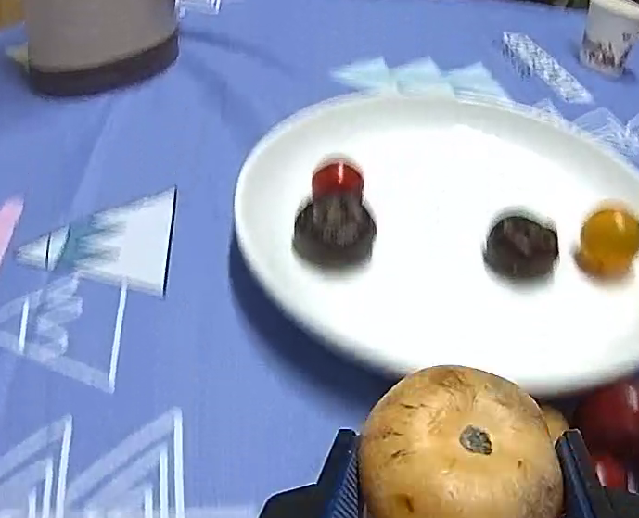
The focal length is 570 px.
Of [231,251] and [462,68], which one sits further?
[462,68]

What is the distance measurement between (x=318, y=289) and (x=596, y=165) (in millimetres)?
218

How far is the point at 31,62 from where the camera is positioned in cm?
48.4

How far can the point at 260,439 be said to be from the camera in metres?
0.232

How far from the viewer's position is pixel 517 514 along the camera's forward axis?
9.0 cm

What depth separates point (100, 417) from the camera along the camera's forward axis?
239 millimetres

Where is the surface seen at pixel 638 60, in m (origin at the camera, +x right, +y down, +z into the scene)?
(0.397, -0.269, 0.624)

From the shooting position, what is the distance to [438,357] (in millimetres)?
255

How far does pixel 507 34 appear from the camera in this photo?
635 millimetres

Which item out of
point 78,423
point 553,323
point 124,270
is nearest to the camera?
point 78,423

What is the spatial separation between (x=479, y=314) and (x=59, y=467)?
0.214m

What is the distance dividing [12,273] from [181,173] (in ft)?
0.435

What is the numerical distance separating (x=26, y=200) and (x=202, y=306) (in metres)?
0.177

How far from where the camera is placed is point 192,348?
26.9 cm

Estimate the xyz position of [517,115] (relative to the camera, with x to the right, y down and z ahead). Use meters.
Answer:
(0.140, -0.107, 0.389)

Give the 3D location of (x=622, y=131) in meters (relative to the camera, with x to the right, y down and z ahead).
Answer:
(0.271, -0.123, 0.461)

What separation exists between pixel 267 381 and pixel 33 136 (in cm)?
32.0

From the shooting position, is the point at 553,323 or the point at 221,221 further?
the point at 221,221

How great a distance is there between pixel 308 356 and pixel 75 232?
0.177 meters

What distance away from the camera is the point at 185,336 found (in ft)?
0.903

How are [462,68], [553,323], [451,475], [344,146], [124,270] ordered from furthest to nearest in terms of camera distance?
[462,68], [344,146], [124,270], [553,323], [451,475]

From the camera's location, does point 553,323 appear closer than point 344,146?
Yes

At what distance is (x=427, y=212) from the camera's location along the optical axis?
34.0 centimetres
